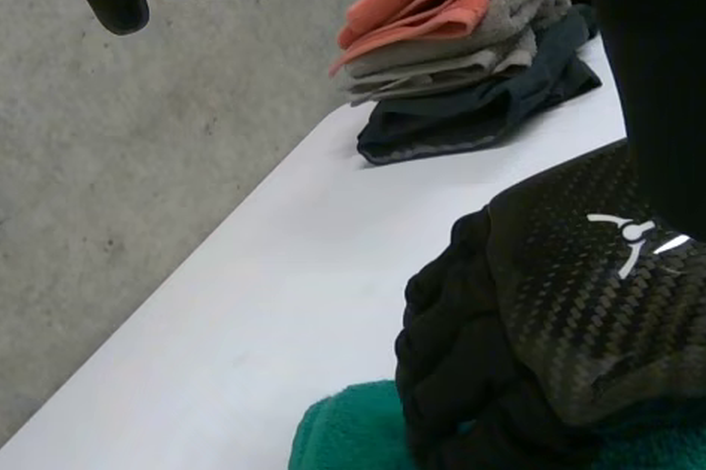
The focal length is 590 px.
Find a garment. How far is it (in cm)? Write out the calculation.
Pixel: (409, 129)
Endpoints: (365, 157), (575, 56)
Size in pixels = √((575 - 365)² + (157 - 56)²) = 233 px
Physical size ≈ 23.4 cm
Depth = focal length × physical size / size in pixels = 590 × 23.4 / 233 = 59.3 cm
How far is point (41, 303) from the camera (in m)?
0.597
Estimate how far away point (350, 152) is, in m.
0.736
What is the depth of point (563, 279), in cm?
16.9
